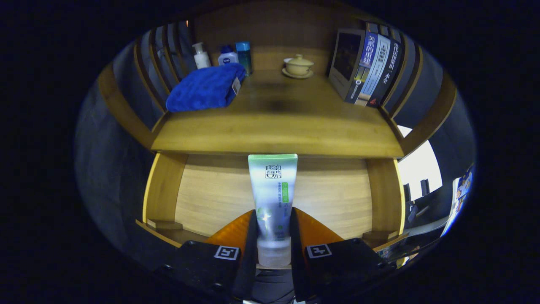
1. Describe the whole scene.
A gripper with orange and black fingers holds a pale green and white tube in front of an open, light wooden drawer. On the wooden surface above are a folded blue cloth, a few bottles, a cream lidded cup on a saucer and a row of upright books. The fisheye view is surrounded by a black border.
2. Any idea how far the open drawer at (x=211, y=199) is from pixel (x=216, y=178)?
About 5.6 cm apart.
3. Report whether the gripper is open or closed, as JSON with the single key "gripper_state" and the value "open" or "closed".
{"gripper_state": "closed"}
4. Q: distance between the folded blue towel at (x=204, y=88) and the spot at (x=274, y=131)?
roughly 18.1 cm
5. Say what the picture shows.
A fisheye view shows a gripper holding a pale green and white tube at an open wooden drawer, beneath a shelf with books, a lidded cup, bottles and a blue cloth.
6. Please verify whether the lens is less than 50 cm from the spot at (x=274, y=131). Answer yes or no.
Yes.
